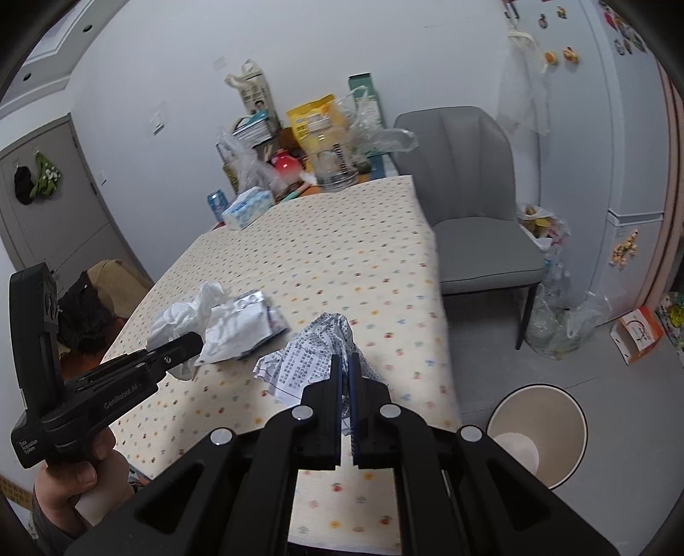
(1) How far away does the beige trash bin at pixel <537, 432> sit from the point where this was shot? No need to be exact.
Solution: Somewhere near 48 cm.
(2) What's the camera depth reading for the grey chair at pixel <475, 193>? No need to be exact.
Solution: Close to 90 cm.
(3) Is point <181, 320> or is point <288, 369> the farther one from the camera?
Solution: Point <181, 320> sits farther back.
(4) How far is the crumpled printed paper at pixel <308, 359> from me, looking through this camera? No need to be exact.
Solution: Looks like 15 cm.
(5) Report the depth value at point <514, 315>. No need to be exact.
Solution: Estimated at 103 cm.
